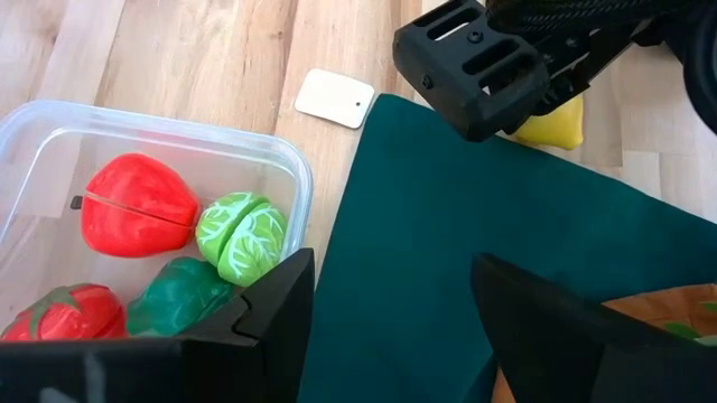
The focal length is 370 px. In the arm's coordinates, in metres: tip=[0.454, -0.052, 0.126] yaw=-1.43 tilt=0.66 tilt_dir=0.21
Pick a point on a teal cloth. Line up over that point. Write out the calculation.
Teal cloth: at (449, 199)
Going straight down, the gripper lands at: (382, 293)
Offset right in the image ≈ 0.044 m
Offset up in the image ≈ 0.058 m
Image right, in the arm's axes = (cos(yaw), sin(yaw)) = (cos(-1.43), sin(-1.43)) = (0.140, -0.990)
Image up, in the arm's axes = (-sin(yaw), cos(yaw)) = (0.990, 0.140)
Move = offset right × image right + offset up × image up = 0.044 × (0.140, -0.990) + 0.058 × (0.990, 0.140) = (0.064, -0.035) m
Goal = tip + move = (0.454, -0.052) + (0.064, -0.035) = (0.518, -0.087) m
Distance to move = √(0.064² + (-0.035)²) = 0.073 m
Lined up before moving (within 0.02 m)? 0.073 ≥ 0.02, so no
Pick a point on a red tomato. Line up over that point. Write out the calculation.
Red tomato: at (78, 312)
Going straight down, the gripper lands at: (382, 293)
Offset right in the image ≈ -0.156 m
Offset up in the image ≈ -0.012 m
Image right, in the arm's axes = (cos(yaw), sin(yaw)) = (cos(-1.43), sin(-1.43)) = (0.140, -0.990)
Image up, in the arm's axes = (-sin(yaw), cos(yaw)) = (0.990, 0.140)
Move = offset right × image right + offset up × image up = -0.156 × (0.140, -0.990) + (-0.012) × (0.990, 0.140) = (-0.034, 0.153) m
Goal = tip + move = (0.454, -0.052) + (-0.034, 0.153) = (0.420, 0.101) m
Distance to move = √((-0.034)² + 0.153²) = 0.157 m
Lined up before moving (within 0.02 m)? 0.157 ≥ 0.02, so no
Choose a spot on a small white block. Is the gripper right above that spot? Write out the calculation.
Small white block: at (334, 99)
Going straight down, the gripper lands at: (382, 293)
Offset right in the image ≈ -0.032 m
Offset up in the image ≈ 0.133 m
Image right, in the arm's axes = (cos(yaw), sin(yaw)) = (cos(-1.43), sin(-1.43)) = (0.140, -0.990)
Image up, in the arm's axes = (-sin(yaw), cos(yaw)) = (0.990, 0.140)
Move = offset right × image right + offset up × image up = -0.032 × (0.140, -0.990) + 0.133 × (0.990, 0.140) = (0.127, 0.050) m
Goal = tip + move = (0.454, -0.052) + (0.127, 0.050) = (0.581, -0.002) m
Distance to move = √(0.127² + 0.050²) = 0.136 m
Lined up (within 0.02 m)? 0.136 ≥ 0.02, so no
